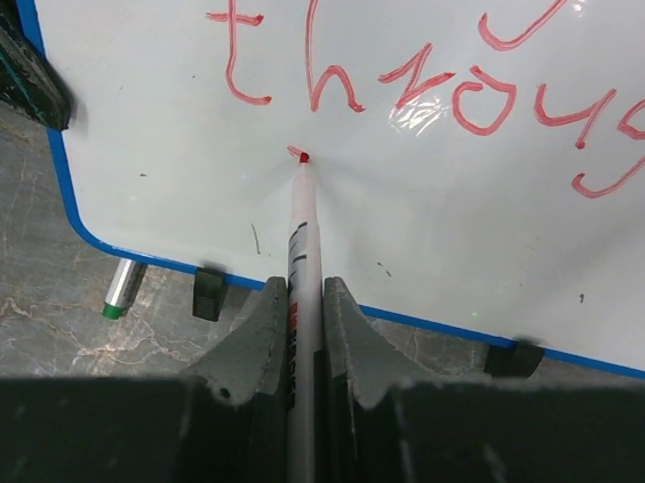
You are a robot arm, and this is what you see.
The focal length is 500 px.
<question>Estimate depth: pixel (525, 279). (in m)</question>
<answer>0.206</answer>
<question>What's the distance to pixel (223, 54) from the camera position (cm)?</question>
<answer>16.0</answer>
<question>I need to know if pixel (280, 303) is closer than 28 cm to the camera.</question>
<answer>yes</answer>
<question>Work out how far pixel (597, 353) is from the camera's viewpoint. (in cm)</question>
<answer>23.0</answer>
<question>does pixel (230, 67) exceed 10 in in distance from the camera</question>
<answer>no</answer>
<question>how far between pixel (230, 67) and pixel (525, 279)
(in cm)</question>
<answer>14.3</answer>
